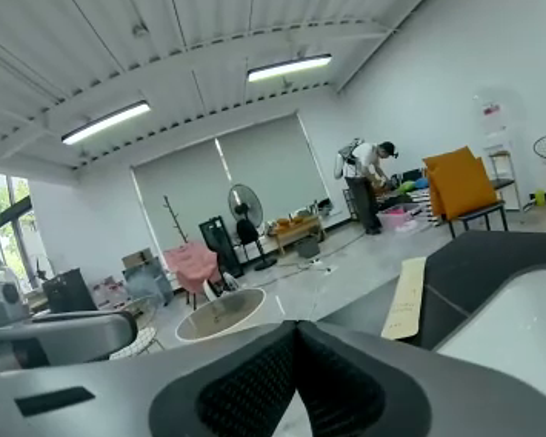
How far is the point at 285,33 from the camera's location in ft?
8.08

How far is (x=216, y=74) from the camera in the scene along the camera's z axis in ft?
9.95

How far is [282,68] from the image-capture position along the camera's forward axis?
2.77 m

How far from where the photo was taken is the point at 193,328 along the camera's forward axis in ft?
5.04

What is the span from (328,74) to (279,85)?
1.08 meters

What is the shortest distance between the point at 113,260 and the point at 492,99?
21.187 ft

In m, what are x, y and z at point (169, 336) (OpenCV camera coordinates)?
(-1.252, 1.411, 2.555)

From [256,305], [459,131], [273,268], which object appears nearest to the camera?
[256,305]

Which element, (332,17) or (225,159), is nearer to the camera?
(332,17)

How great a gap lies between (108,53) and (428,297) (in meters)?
3.10

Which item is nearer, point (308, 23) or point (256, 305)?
point (256, 305)

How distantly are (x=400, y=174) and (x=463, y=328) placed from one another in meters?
4.21

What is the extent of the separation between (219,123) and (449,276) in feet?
15.60

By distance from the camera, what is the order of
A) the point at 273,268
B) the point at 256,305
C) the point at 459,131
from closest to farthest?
the point at 256,305, the point at 459,131, the point at 273,268

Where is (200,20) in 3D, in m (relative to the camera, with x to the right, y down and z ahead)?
(-0.788, -2.010, 1.905)

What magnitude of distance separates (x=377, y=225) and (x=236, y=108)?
352.1 centimetres

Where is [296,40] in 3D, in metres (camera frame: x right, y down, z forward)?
(0.254, -2.261, 2.493)

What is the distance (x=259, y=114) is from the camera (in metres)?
4.51

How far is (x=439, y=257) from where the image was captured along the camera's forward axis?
44.1cm

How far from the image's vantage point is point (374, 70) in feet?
11.20

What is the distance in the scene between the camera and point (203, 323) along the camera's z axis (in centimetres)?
162.0

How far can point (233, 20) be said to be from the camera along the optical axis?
2053 millimetres

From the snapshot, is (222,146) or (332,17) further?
(222,146)
